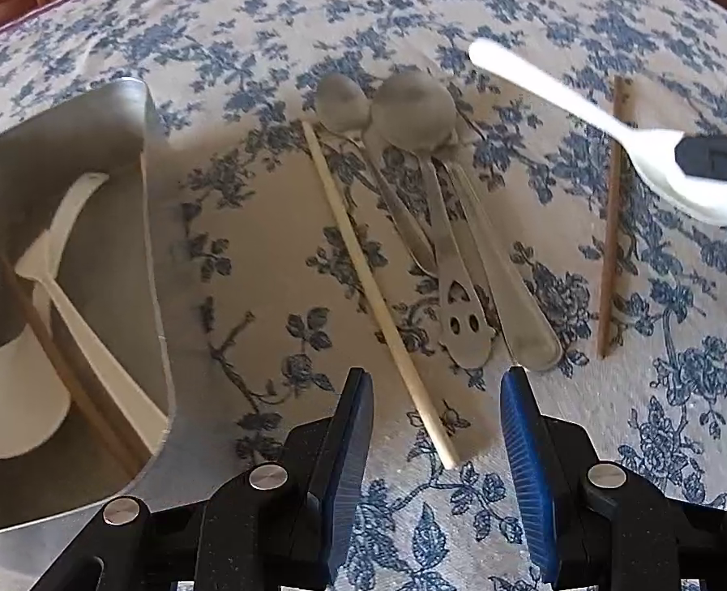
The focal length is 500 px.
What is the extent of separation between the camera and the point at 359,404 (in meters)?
0.114

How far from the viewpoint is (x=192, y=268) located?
0.211m

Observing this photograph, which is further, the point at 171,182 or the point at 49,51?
the point at 49,51

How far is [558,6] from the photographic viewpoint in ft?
1.129

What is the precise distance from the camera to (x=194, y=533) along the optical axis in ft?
0.248

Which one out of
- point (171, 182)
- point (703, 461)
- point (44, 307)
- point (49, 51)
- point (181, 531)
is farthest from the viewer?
point (49, 51)

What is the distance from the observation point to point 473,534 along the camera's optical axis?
0.139 m

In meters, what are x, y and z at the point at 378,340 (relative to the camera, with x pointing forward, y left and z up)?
(0.183, -0.005, -0.017)

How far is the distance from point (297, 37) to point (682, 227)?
0.953 feet

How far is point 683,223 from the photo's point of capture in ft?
0.654

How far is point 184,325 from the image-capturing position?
160 millimetres

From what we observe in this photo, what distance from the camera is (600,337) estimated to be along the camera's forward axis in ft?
0.560

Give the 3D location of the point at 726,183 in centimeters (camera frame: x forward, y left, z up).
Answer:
(15.1, -13.9, 4.2)

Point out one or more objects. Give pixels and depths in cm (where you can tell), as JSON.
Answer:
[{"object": "pale chopstick", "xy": [375, 291], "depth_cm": 19.2}, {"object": "white rice paddle", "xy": [6, 403]}, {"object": "metal tray", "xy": [147, 160], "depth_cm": 17.3}, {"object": "brown chopstick", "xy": [610, 225], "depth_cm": 20.1}]

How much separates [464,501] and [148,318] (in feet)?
0.467

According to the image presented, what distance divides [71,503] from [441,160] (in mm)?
224

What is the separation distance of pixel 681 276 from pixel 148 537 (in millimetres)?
210

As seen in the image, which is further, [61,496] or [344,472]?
[61,496]
